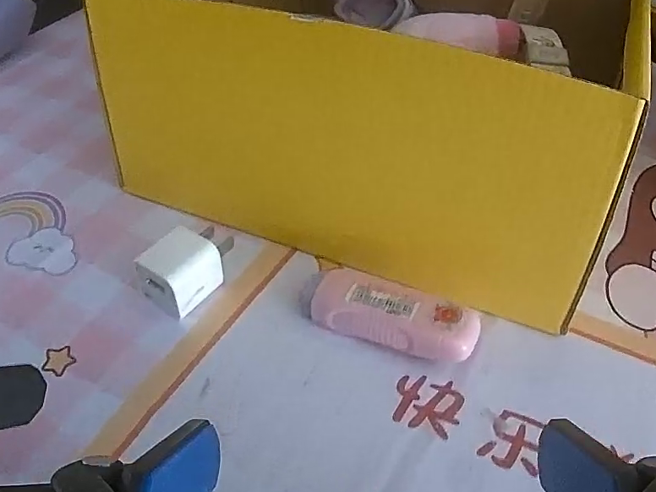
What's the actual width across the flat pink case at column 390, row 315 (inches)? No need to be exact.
About 1 inch across.

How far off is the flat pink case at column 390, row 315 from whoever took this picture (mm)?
Looks like 248 millimetres.

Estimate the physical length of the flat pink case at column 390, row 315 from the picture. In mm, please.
69 millimetres end to end.

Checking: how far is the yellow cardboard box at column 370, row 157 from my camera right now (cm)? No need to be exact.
Estimated at 24 centimetres.

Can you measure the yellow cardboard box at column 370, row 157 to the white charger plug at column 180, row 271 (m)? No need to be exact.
Straight line: 0.09 metres.

